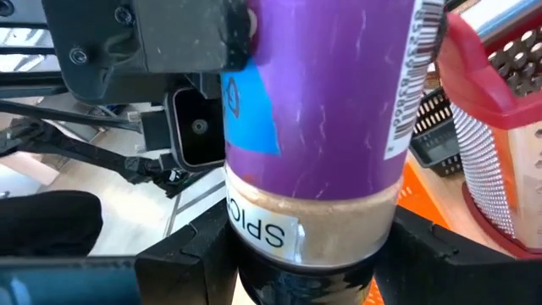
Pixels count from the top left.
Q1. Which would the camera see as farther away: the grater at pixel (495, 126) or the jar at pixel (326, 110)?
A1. The grater

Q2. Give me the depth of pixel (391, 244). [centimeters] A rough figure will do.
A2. 8cm

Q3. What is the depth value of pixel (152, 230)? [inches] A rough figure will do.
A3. 110in

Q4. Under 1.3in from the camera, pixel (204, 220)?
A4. No

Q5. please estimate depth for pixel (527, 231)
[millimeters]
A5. 234mm

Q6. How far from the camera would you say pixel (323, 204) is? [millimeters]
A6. 64mm

